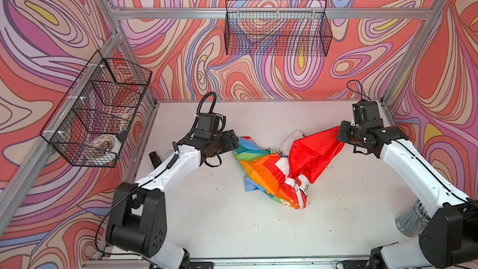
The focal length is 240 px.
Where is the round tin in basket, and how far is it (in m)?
(105, 147), 0.717 m
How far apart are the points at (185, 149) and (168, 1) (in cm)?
60.4
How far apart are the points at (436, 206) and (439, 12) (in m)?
0.788
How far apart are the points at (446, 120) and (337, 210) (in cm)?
50.2
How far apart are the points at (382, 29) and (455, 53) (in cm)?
27.3
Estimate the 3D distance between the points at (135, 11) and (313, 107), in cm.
85.5
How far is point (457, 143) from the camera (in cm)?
80.9
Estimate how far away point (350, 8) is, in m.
0.921
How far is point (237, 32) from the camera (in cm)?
100.0
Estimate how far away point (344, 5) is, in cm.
91.9
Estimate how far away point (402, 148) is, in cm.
55.2
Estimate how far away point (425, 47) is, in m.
0.974
